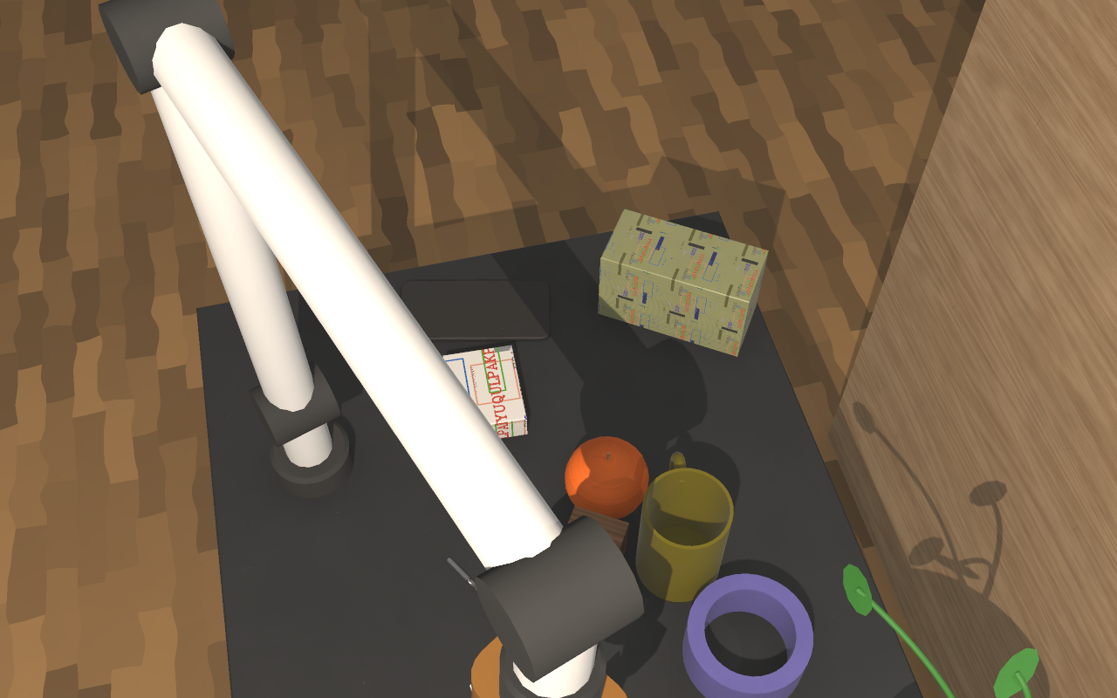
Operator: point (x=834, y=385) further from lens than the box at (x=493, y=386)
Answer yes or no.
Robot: yes
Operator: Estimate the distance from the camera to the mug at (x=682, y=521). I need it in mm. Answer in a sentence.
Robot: The depth is 1098 mm.
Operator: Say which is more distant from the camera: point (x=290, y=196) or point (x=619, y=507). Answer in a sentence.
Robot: Point (x=619, y=507) is deeper.
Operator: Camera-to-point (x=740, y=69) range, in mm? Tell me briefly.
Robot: Close to 2338 mm.
